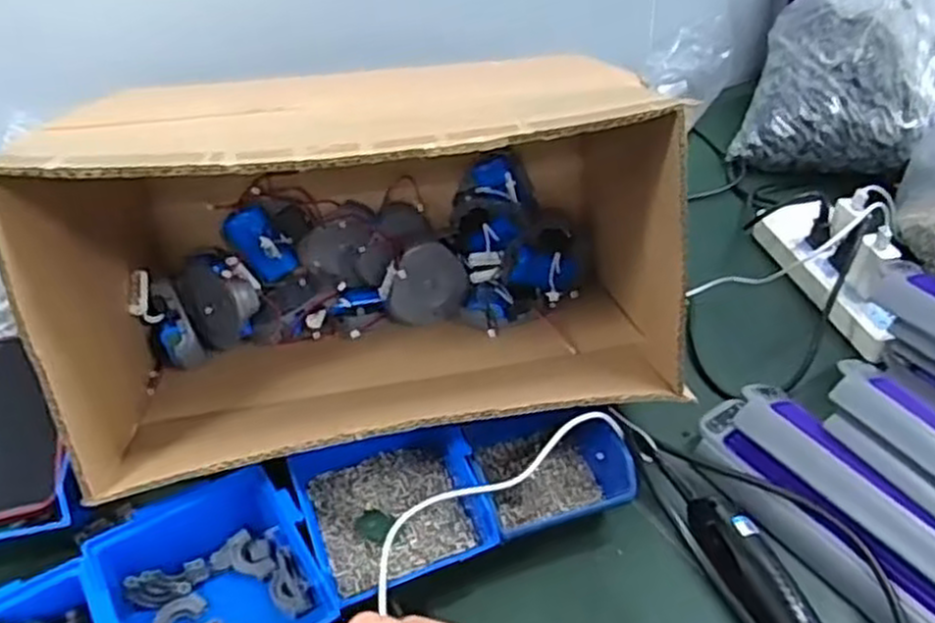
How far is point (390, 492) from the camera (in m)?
0.532
